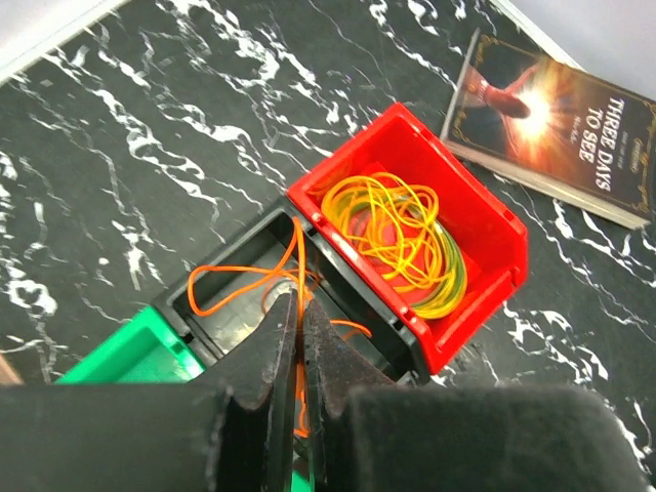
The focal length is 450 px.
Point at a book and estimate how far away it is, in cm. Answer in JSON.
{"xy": [544, 123], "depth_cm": 43.3}
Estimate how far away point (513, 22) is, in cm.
47.3
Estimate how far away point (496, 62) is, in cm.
44.6
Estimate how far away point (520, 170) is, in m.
0.41
